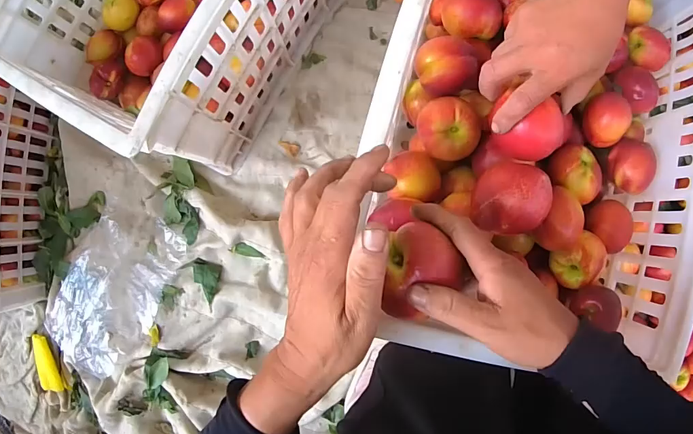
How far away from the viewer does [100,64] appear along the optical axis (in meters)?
0.530

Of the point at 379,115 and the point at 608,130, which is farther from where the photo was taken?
the point at 608,130

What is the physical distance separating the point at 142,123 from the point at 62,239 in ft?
1.481

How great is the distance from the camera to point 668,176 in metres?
0.371

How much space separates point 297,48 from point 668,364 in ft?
2.089

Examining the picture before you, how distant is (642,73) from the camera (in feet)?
1.284

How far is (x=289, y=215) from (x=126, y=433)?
0.604 metres

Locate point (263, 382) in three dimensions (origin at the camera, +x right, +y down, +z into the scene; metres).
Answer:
(-0.058, 0.109, 0.261)

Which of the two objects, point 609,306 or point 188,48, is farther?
point 609,306

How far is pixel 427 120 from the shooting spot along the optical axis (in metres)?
0.393

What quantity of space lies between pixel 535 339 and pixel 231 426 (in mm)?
215

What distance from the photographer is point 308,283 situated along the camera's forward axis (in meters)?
0.254

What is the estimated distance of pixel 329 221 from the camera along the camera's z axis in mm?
250

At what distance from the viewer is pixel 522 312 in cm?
24.0

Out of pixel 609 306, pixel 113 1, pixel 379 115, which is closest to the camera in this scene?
pixel 379 115

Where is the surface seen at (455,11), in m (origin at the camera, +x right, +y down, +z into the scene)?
(0.113, -0.228, 0.409)

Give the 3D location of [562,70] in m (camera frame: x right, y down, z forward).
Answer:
(0.166, -0.119, 0.283)

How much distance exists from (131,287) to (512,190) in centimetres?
60.0

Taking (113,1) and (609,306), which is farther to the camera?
(113,1)

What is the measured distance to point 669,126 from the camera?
38.1cm

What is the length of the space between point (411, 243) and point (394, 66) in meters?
0.138

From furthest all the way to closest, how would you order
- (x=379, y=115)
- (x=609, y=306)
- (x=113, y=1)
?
(x=113, y=1) > (x=609, y=306) > (x=379, y=115)

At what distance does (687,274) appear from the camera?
11.98 inches
